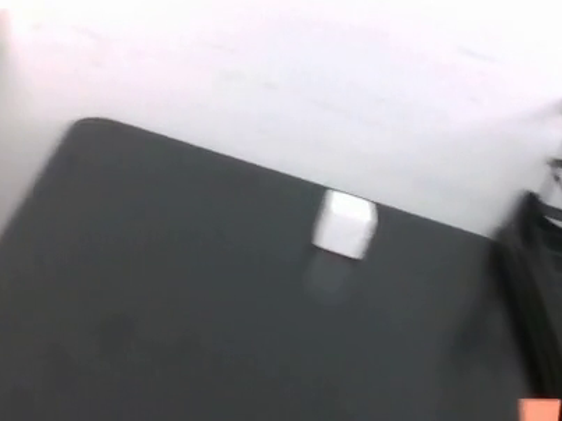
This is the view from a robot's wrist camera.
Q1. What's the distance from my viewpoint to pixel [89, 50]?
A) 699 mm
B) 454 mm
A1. A

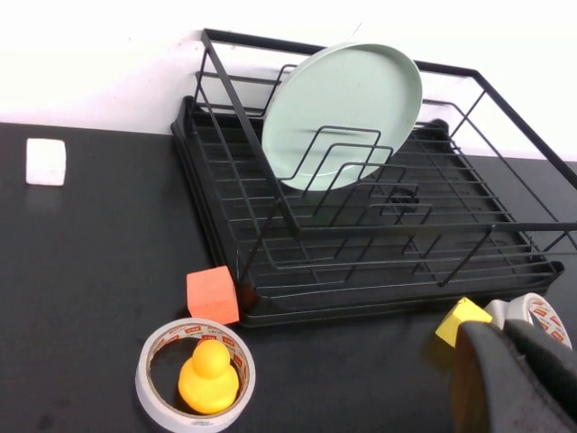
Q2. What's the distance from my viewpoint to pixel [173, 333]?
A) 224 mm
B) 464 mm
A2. B

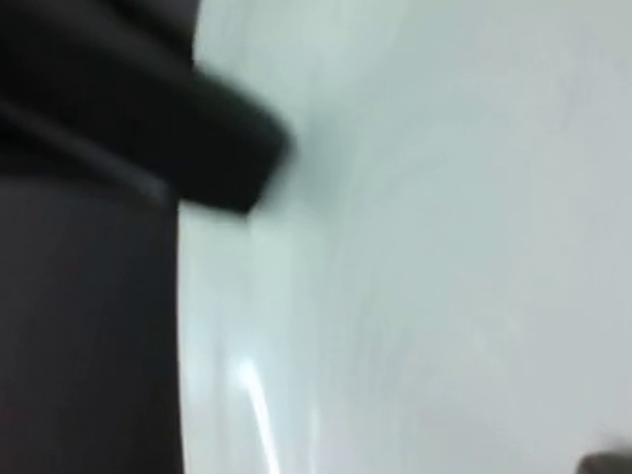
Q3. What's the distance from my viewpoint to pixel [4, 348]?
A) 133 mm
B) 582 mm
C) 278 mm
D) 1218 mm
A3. B

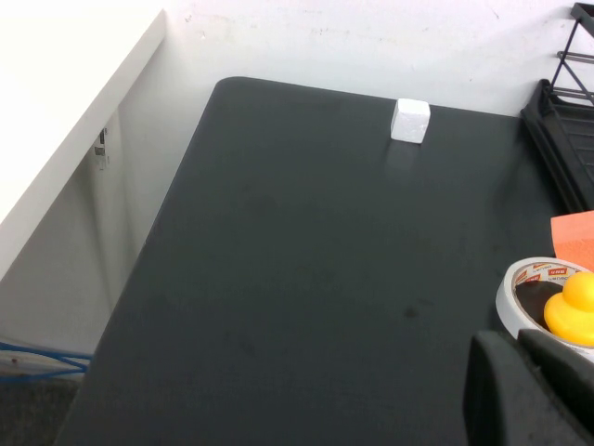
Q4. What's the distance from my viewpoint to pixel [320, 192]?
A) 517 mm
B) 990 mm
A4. A

